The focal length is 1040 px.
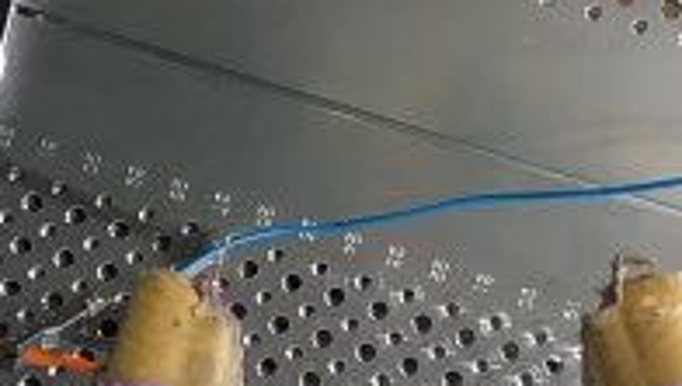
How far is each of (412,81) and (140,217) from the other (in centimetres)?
13.4

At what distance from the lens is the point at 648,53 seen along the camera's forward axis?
0.430m

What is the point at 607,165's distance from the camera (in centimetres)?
43.8

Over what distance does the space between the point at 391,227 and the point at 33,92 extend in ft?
0.549

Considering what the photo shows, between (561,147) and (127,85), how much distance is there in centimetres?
19.0

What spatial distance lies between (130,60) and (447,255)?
0.161 m

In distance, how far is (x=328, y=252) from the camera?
45.8 cm

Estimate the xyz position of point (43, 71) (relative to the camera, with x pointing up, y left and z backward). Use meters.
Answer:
(0.053, 0.129, -0.464)

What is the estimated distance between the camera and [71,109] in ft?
1.523

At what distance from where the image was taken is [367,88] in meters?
0.447

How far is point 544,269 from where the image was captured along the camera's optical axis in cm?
44.7

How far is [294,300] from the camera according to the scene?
1.519ft

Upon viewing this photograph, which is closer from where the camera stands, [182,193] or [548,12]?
[548,12]

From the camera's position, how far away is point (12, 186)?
472 mm

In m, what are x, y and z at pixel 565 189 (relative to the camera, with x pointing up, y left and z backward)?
(0.001, -0.096, -0.442)

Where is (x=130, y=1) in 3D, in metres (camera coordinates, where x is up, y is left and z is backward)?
(0.082, 0.090, -0.455)

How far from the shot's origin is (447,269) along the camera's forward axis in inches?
17.84

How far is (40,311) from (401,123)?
0.182 metres

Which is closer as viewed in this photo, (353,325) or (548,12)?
(548,12)

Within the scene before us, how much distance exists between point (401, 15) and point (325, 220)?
0.095 meters

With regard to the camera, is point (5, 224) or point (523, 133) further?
point (5, 224)
